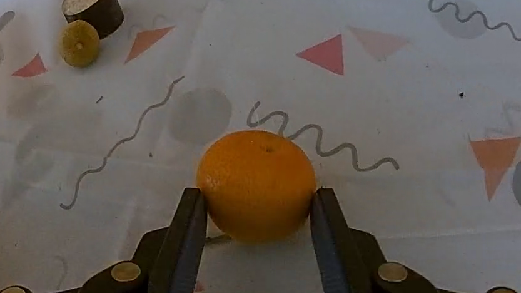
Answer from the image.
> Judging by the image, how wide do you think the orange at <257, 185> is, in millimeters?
roughly 35mm
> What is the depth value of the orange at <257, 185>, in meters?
roughly 0.109m
